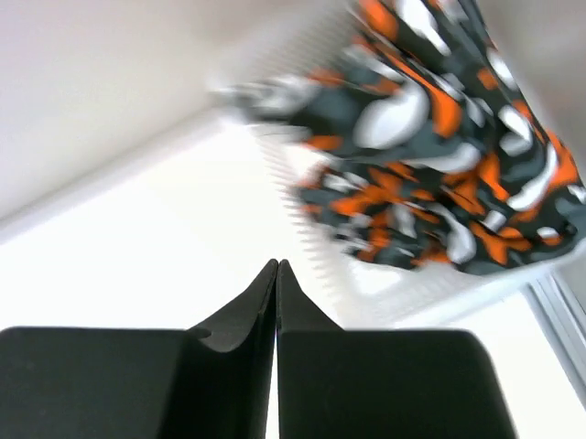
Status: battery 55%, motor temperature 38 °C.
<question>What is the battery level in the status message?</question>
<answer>The battery is at 55%.</answer>
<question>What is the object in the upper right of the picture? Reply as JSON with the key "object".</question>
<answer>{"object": "crumpled patterned cloth"}</answer>
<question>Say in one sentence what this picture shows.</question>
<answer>A dark gripper points toward a crumpled cloth patterned in dark grey, orange and white, which lies partly in a pale, see-through container on a white surface.</answer>
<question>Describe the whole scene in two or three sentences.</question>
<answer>The view is blurry and looks down on a bright white surface, with a dark gripper at the bottom edge. Toward the upper right, a crumpled cloth with a dark, orange and white pattern lies partly in a pale, see-through container. A plain light grey area runs along the top left.</answer>
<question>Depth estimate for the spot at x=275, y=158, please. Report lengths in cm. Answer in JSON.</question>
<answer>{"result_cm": 52.8}</answer>
